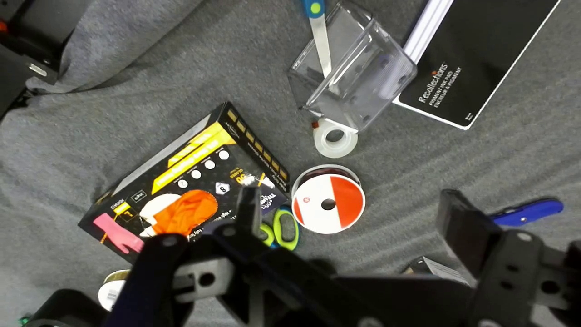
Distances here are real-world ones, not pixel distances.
The direct distance between the spot at [125, 77] and the spot at [89, 177] works out to one hundred sixty millimetres.
From the viewpoint of this photo, the spot at [330, 245] is five hundred twenty-eight millimetres away.
The depth at the spot at [557, 208] is four hundred ninety-five millimetres.
The segment joining the spot at [330, 245] and the spot at [557, 208] has a length of three hundred forty-one millimetres.
The range from the camera to the spot at [125, 77] is three hundred ninety-one millimetres.
The distance separating the spot at [30, 94] and the spot at [151, 37] is roughly one hundred seventy-three millimetres.
The spot at [89, 177] lies at roughly four hundred fifty-eight millimetres from the camera.
